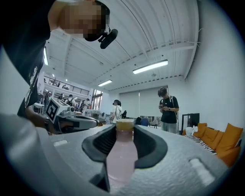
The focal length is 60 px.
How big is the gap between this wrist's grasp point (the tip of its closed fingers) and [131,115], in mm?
4174

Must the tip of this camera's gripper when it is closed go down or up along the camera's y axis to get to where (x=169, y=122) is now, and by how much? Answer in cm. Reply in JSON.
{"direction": "down", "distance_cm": 56.9}

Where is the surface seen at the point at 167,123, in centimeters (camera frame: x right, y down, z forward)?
(110.9, 65.1, 118.7)

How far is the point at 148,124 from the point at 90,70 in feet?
14.265

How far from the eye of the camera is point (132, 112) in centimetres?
404.2

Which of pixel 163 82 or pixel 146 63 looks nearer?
pixel 146 63

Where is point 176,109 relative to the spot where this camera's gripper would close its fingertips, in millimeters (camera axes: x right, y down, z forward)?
(1271, 243, 996)

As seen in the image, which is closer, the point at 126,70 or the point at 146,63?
the point at 146,63

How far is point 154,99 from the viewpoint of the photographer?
3.327m

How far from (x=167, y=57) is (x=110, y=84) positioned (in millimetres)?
3776

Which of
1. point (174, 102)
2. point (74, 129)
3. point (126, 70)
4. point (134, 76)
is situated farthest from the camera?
point (134, 76)

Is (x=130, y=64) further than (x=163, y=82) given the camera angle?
No

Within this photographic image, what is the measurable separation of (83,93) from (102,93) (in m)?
2.558

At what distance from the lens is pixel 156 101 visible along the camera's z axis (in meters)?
3.243

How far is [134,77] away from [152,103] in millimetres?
1919

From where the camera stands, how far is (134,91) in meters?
4.297

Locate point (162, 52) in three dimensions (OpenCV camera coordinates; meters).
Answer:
(1.153, -1.362, 1.255)

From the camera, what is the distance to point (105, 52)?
5.411 ft

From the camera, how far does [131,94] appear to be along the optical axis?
4381mm

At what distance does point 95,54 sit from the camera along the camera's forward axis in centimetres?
171.6

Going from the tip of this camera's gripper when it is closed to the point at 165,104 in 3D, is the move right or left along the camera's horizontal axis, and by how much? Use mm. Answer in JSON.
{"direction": "right", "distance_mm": 1161}

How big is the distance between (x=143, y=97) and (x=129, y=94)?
1.106 metres

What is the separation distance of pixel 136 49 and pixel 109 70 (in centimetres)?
164.1

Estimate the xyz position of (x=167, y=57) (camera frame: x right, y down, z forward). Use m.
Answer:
(1.610, -1.459, 1.572)

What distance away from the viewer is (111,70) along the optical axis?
8.479 feet

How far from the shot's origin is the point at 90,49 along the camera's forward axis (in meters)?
1.471

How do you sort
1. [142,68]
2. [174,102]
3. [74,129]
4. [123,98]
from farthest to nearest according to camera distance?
[123,98]
[142,68]
[174,102]
[74,129]
